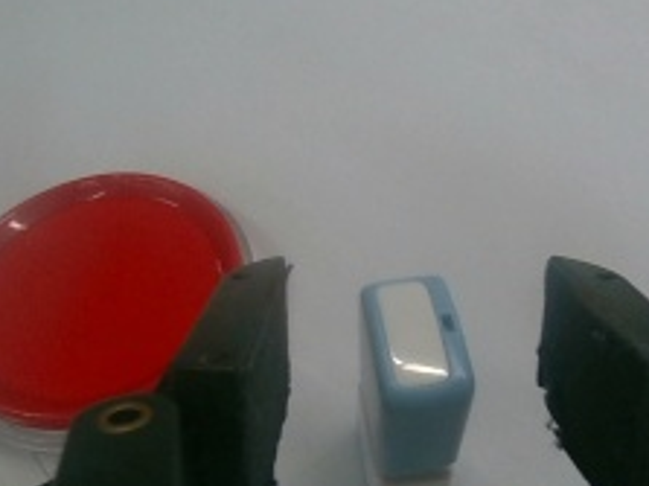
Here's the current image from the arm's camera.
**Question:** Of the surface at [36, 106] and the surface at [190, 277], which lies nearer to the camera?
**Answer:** The surface at [190, 277]

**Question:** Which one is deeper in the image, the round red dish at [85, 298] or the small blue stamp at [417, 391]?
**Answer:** The round red dish

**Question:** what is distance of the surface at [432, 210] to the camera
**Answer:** Around 191mm

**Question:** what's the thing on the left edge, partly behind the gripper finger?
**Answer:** a round red dish or lid

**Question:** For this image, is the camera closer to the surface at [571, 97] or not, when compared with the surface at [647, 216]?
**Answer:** No

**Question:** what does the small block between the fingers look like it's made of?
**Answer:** glossy plastic

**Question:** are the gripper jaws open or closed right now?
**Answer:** open

